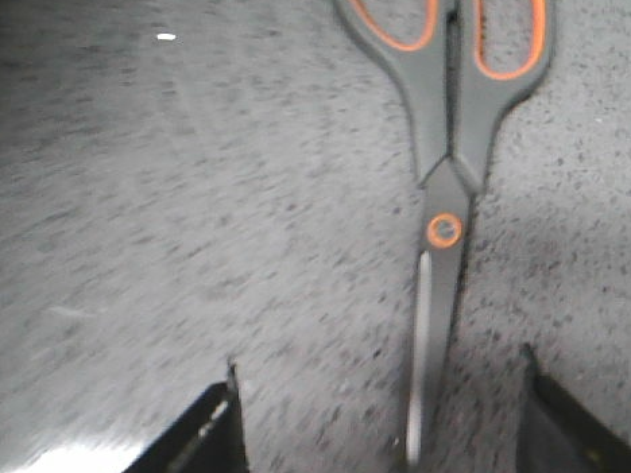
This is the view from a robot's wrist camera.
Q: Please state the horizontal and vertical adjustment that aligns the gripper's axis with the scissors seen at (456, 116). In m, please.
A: right: 0.03 meters and up: 0.03 meters
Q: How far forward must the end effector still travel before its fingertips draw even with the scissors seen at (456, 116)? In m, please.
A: approx. 0.13 meters
